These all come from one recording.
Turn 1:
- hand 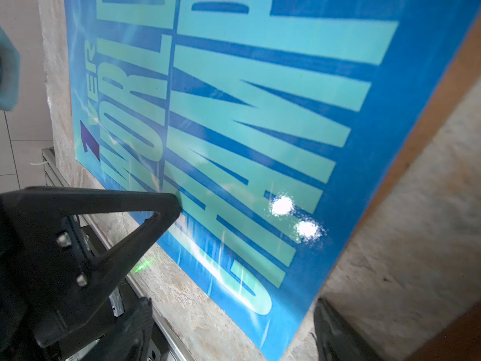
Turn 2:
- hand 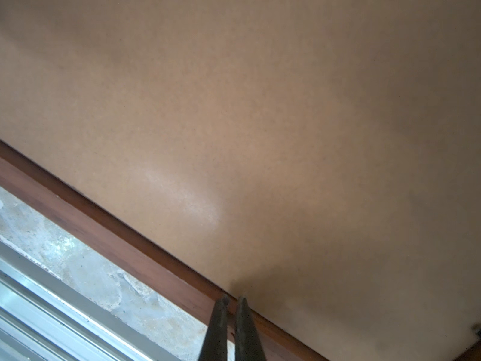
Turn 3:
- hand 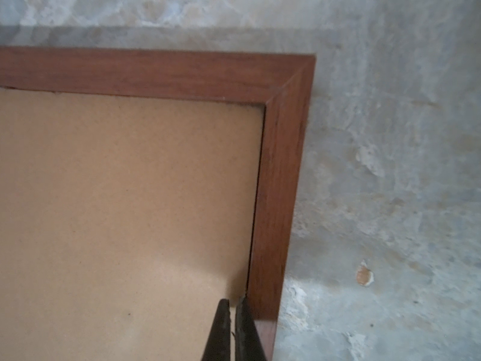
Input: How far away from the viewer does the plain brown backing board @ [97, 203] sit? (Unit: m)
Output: ~0.101 m.
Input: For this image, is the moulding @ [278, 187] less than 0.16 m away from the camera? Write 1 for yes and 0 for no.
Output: 1
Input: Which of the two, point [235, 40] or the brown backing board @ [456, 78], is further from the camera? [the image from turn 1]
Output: Point [235, 40].
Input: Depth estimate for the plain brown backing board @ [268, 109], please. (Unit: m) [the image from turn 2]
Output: ~0.085 m.
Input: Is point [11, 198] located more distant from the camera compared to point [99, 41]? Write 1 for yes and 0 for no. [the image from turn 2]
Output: 1
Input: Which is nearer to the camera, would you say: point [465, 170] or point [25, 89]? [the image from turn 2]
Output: Point [465, 170].
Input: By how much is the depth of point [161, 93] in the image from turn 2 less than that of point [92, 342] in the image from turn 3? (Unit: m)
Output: 0.034 m.
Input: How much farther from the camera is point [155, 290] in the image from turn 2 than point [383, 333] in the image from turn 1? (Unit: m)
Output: 0.028 m.
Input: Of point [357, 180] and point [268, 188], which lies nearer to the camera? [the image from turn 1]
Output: Point [357, 180].
